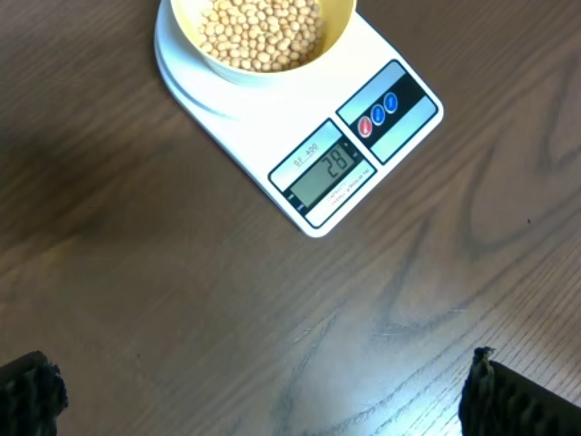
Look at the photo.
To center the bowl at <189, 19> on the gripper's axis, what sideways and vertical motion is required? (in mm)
To line the gripper up with the bowl at <189, 19> in its own frame, it should move 51 millimetres to the left and 74 millimetres up.
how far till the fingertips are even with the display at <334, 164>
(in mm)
The display at <334, 164> is 246 millimetres ahead.
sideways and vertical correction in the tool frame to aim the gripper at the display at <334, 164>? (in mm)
Go 52 millimetres to the right and 26 millimetres down.
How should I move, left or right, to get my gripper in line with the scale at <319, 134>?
The answer is right.
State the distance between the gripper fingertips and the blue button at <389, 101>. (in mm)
It's 294 millimetres.
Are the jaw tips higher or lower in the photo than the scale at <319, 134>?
In the photo, the jaw tips appear lower than the scale at <319, 134>.
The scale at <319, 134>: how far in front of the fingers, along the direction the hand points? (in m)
0.256 metres along the approach axis.
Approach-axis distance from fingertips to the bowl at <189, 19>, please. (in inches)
The bowl at <189, 19> is 10.0 inches ahead.
